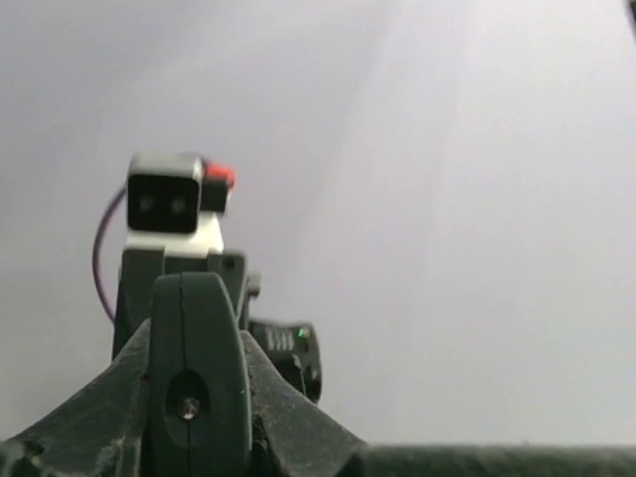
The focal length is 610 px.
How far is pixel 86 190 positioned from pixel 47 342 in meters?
0.215

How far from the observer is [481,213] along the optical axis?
32.15 inches

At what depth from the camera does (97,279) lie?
777mm

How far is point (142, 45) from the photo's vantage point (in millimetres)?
770

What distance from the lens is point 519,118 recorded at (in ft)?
2.659

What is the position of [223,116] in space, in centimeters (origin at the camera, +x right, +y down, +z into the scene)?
(-12.4, -15.8, 78.4)

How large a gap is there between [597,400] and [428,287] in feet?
0.908

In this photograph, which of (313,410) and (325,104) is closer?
(313,410)

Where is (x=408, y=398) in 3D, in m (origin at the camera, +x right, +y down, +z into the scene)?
(0.118, 0.214, 0.834)

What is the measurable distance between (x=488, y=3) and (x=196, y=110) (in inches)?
14.98

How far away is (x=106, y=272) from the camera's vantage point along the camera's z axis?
781 millimetres

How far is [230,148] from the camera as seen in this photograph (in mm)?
787

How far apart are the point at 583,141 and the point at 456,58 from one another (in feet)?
0.614

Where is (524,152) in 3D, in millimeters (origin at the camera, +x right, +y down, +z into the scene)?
(250, -105, 815)

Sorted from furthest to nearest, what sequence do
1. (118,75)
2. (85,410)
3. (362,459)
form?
(118,75), (85,410), (362,459)

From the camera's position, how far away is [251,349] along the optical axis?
4.95 inches

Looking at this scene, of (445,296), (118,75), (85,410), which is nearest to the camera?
(85,410)

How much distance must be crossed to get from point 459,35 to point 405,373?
1.416 ft

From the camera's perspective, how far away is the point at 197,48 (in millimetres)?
775

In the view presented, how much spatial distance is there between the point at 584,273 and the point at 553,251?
51mm

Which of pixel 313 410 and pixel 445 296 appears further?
pixel 445 296

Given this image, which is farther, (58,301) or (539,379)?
(539,379)

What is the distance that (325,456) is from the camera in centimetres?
7.7
